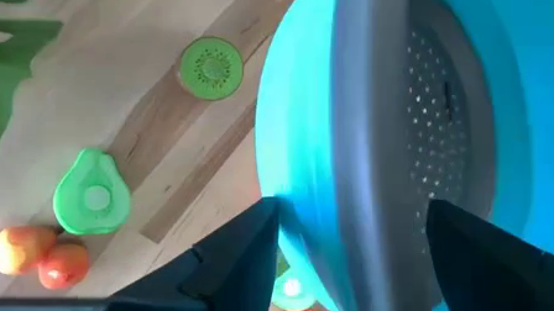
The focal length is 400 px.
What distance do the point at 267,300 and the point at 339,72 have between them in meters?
0.055

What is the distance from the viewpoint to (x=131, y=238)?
0.333 meters

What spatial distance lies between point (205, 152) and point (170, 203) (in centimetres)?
5.1

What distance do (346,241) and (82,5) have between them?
0.289 meters

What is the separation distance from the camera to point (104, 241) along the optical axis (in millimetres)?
324

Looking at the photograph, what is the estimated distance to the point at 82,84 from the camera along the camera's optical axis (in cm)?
30.1

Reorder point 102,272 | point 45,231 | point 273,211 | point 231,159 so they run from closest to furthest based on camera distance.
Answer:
point 273,211 < point 45,231 < point 102,272 < point 231,159

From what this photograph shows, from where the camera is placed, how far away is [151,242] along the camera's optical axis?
13.43 inches

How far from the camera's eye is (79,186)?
11.37 inches

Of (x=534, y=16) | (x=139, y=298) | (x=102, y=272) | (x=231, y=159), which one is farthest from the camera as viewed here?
(x=231, y=159)

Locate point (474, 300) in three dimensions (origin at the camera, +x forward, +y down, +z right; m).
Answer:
(0.077, 0.029, 0.040)

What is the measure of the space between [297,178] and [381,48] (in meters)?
0.039

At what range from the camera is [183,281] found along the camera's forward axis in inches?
2.53

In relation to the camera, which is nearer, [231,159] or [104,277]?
[104,277]

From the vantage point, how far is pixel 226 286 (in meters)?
0.066

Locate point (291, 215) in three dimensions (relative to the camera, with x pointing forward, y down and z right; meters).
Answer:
(0.106, 0.016, 0.004)

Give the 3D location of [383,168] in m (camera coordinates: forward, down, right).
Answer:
(0.076, 0.003, 0.021)

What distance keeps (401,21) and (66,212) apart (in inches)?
10.50

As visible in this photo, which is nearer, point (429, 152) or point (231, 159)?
point (429, 152)

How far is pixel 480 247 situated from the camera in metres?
0.074

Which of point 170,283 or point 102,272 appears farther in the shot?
point 102,272

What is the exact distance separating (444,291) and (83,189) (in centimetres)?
26.4

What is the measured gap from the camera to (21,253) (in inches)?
10.72
